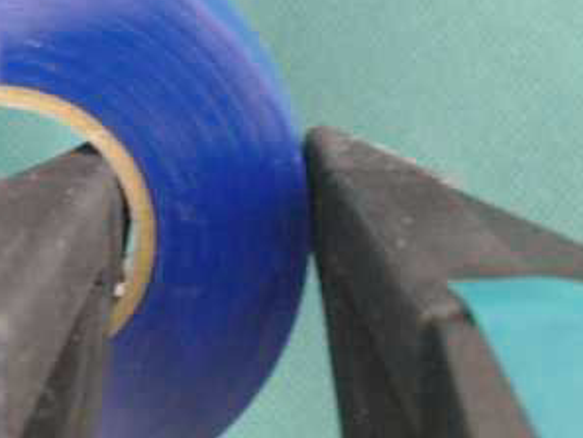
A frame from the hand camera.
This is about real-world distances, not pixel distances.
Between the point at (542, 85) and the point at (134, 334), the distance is 10.8 cm.
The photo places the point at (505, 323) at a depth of 8.3 cm.
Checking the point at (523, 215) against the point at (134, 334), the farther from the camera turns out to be the point at (523, 215).
